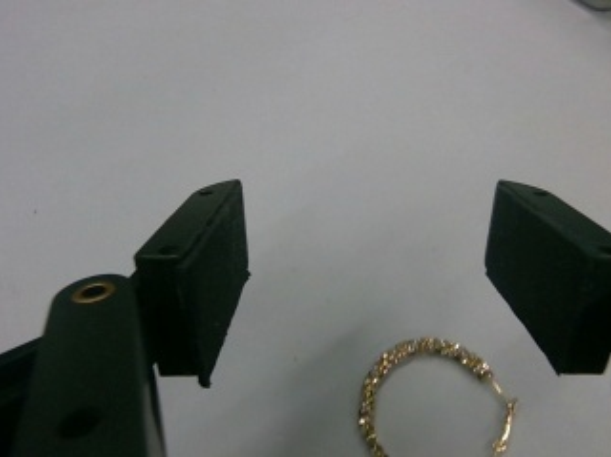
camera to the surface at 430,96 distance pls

The surface at 430,96 sits about 19.5 centimeters away.

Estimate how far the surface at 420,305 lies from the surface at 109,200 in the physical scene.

approx 13.4 centimeters

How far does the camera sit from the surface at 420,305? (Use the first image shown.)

The camera is 14.1 centimeters from the surface at 420,305.

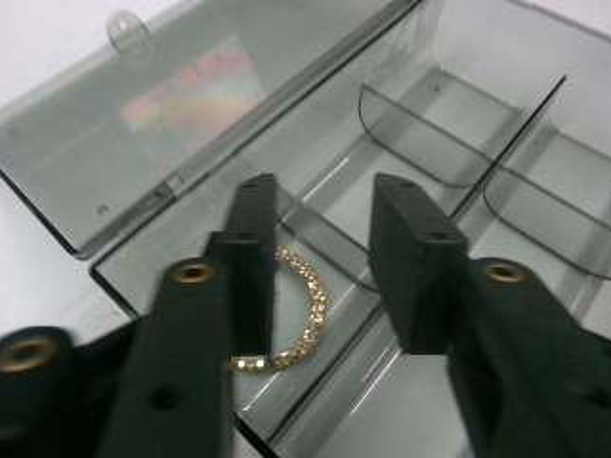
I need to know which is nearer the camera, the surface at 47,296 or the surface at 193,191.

The closer one is the surface at 193,191.

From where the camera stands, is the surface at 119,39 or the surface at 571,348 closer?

The surface at 571,348.

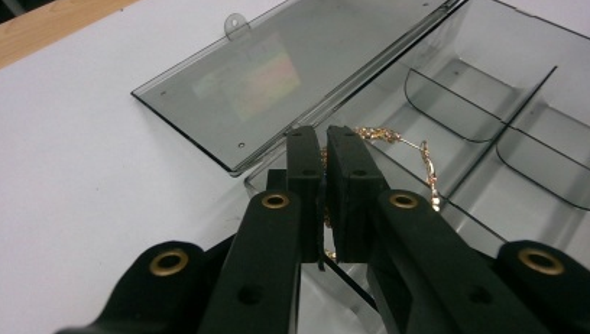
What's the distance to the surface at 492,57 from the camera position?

It's about 20.2 centimeters away.

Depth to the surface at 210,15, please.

Estimated at 26.2 centimeters.

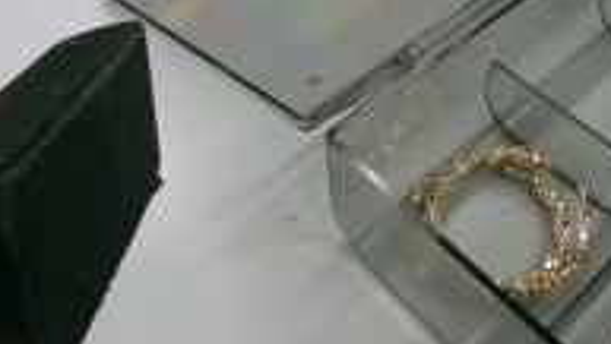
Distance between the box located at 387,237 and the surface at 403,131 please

About 3.5 centimeters apart.

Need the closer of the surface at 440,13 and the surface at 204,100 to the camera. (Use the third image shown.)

The surface at 440,13 sits closer.

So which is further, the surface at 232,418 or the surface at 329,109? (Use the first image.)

The more distant is the surface at 329,109.

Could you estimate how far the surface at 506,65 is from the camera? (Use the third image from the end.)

Estimated at 18.5 centimeters.

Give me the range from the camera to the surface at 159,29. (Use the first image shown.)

It's about 24.4 centimeters away.

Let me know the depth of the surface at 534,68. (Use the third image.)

Looks like 18.8 centimeters.

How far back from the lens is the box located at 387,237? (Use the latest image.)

About 16.5 centimeters.

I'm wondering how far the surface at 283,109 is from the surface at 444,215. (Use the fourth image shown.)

That's roughly 5.7 centimeters.

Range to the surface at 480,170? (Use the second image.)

Around 15.8 centimeters.

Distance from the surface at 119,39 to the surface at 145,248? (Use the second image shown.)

About 13.2 centimeters apart.

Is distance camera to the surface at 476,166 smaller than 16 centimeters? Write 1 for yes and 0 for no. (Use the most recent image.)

0

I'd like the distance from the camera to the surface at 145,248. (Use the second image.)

Somewhere near 14.8 centimeters.

